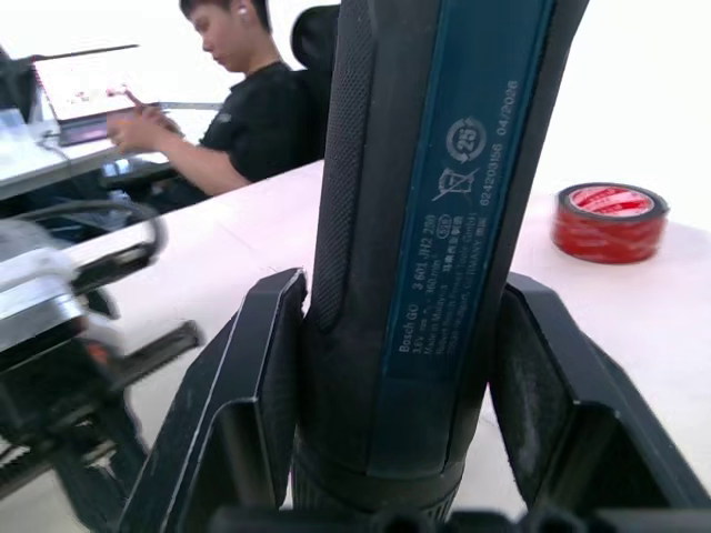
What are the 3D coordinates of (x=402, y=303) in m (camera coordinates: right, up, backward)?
(0.007, -0.006, -0.069)

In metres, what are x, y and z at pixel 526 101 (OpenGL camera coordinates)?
(0.024, 0.023, -0.061)

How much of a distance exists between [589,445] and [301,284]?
0.185 ft

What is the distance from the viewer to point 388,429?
7.7 cm

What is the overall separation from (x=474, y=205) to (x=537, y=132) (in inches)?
0.54

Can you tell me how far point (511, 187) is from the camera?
64 mm

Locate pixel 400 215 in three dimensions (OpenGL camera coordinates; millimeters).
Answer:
(7, 7, -65)

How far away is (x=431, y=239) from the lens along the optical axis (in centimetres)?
6.5

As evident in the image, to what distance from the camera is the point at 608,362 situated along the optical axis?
0.06 meters

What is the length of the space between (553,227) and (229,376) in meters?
0.48

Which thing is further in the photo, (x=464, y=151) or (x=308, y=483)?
(x=308, y=483)

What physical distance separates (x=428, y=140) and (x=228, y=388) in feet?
0.14

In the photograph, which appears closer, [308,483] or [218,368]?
[218,368]

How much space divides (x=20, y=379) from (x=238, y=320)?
0.501 feet

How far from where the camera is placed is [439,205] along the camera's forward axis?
0.06 meters

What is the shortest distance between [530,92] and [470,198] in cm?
1.7

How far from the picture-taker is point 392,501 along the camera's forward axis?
0.270ft

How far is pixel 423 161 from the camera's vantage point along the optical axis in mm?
62

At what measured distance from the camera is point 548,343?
6.4 centimetres

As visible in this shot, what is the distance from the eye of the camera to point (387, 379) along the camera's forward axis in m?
0.07

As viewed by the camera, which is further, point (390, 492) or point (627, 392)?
point (390, 492)
